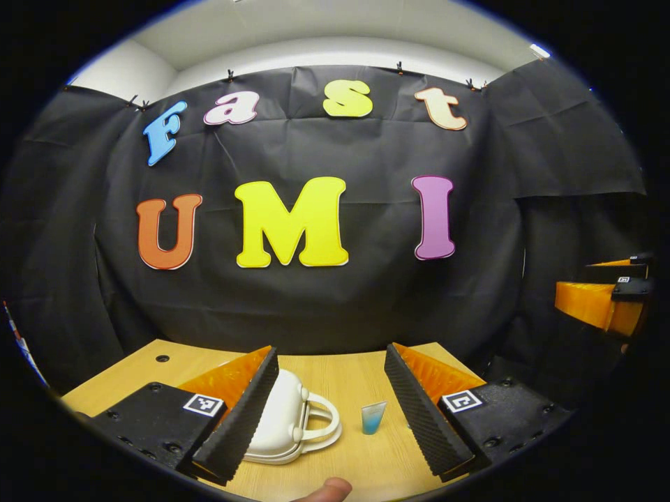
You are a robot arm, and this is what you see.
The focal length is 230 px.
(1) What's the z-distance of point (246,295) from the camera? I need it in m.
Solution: Somewhere near 0.614 m.
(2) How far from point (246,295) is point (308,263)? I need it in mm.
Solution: 222 mm
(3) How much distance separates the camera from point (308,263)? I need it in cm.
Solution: It's roughly 62.9 cm from the lens.
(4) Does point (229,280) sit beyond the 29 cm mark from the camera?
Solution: Yes.
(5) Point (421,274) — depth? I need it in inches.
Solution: I'd say 26.1 in.
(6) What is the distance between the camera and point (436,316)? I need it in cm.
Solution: That's 68.2 cm.
